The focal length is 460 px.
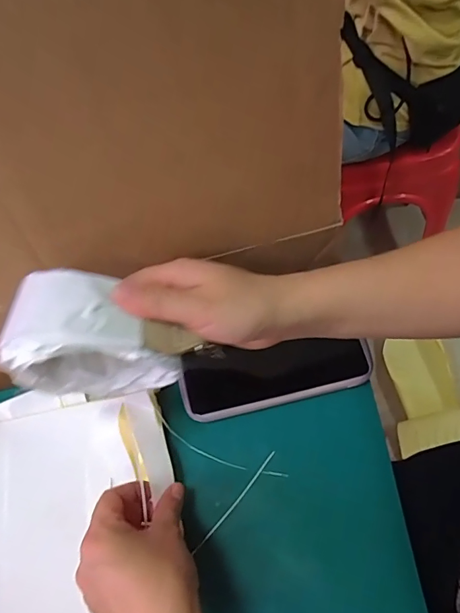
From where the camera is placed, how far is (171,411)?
1.291 ft

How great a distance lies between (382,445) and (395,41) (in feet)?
1.89

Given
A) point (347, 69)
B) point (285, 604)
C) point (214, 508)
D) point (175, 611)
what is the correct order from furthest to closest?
point (347, 69) → point (214, 508) → point (285, 604) → point (175, 611)

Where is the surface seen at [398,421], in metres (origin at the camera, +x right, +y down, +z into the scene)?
(0.396, 0.269, 1.041)

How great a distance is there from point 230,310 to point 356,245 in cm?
114.6

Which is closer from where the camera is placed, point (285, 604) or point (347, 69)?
point (285, 604)

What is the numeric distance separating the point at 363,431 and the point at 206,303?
7.71 inches

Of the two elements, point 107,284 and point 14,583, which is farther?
point 14,583

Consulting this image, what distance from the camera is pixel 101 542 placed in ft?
0.92

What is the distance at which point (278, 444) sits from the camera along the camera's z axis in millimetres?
382

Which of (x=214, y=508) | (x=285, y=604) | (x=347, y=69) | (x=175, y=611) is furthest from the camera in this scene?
(x=347, y=69)

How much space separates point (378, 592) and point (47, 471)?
0.935ft

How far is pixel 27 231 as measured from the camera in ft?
1.03

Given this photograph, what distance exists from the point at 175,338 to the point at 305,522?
0.630 ft

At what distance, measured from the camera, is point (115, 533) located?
0.941 feet

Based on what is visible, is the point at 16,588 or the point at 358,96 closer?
the point at 16,588

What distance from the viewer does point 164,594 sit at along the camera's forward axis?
10.28 inches

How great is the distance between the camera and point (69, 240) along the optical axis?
1.058 ft

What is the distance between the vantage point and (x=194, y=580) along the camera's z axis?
27.4 cm

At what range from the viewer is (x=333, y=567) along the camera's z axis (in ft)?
1.11

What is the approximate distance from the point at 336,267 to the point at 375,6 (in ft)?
1.64

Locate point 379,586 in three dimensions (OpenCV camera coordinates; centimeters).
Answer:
(11.3, 21.3, 33.0)

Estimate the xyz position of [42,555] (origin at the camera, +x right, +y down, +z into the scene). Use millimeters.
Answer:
(-150, 200, 360)
